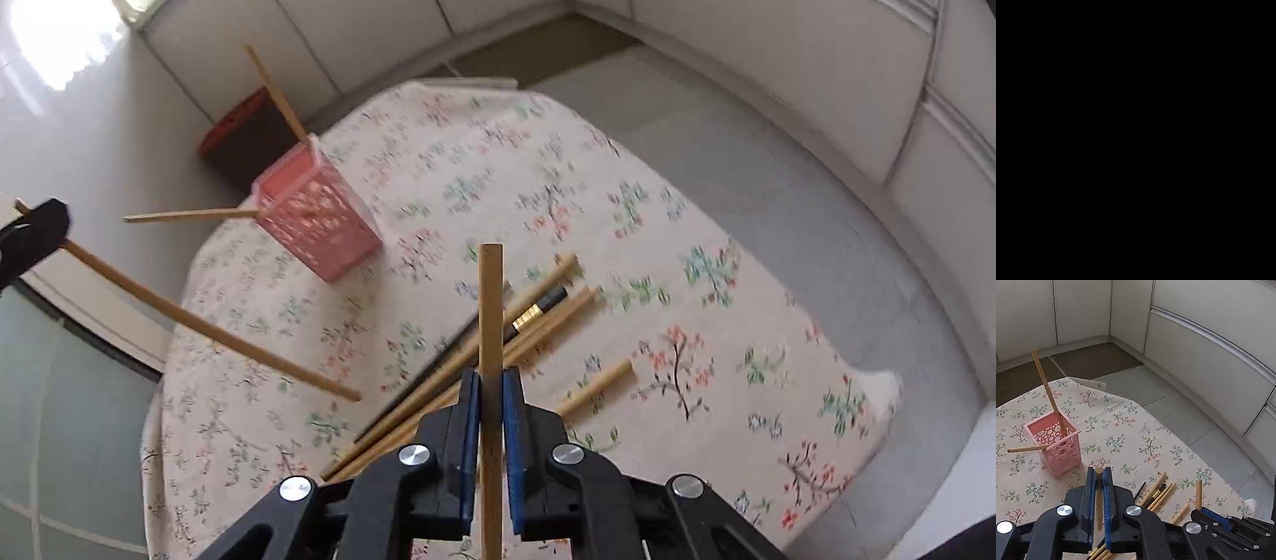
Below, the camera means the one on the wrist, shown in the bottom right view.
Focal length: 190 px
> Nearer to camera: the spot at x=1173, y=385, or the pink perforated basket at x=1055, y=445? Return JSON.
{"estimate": "pink perforated basket at x=1055, y=445"}
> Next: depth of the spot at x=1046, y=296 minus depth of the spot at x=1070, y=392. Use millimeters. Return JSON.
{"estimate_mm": 333}
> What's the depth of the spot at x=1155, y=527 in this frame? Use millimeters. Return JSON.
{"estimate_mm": 68}
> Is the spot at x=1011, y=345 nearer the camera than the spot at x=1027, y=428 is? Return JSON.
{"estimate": false}
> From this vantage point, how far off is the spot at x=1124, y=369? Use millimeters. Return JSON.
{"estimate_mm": 1159}
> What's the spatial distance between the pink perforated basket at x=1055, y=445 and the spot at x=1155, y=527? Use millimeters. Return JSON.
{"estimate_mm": 257}
